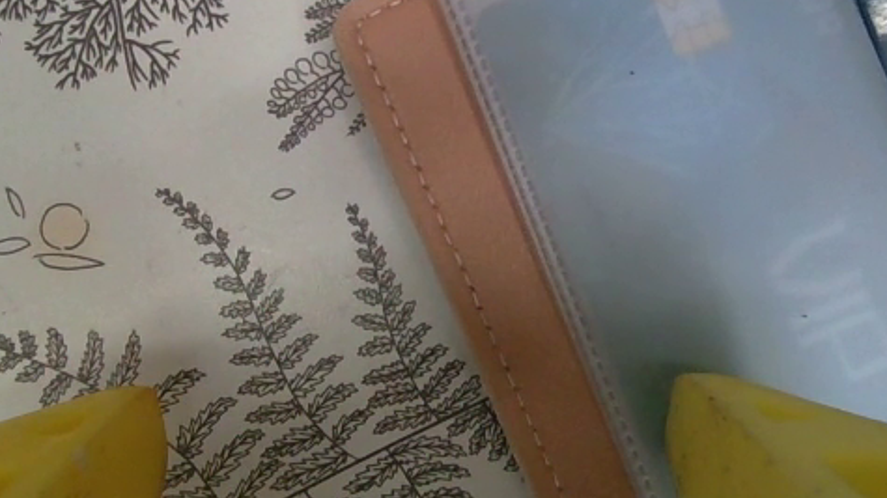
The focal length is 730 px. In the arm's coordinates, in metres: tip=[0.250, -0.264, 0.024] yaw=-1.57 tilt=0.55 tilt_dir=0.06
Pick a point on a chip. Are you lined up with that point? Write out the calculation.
Chip: pixel (691, 13)
Spot straight below the gripper: (418, 399)
Gap right in the image ~ 0.039 m
Gap up in the image ~ 0.053 m
Image right, in the arm's axes = (cos(yaw), sin(yaw)) = (cos(-1.57), sin(-1.57)) = (0.001, -1.000)
Image up, in the arm's axes = (-sin(yaw), cos(yaw)) = (1.000, 0.001)
Move = gap right * image right + gap up * image up = 0.039 * (0.001, -1.000) + 0.053 * (1.000, 0.001) = (0.053, -0.039) m
Target = tip + move = (0.250, -0.264) + (0.053, -0.039) = (0.303, -0.303) m
Distance to move = sqrt(0.053**2 + (-0.039)**2) = 0.066 m
Lined up (within 0.02 m)? 0.066 >= 0.02, so no
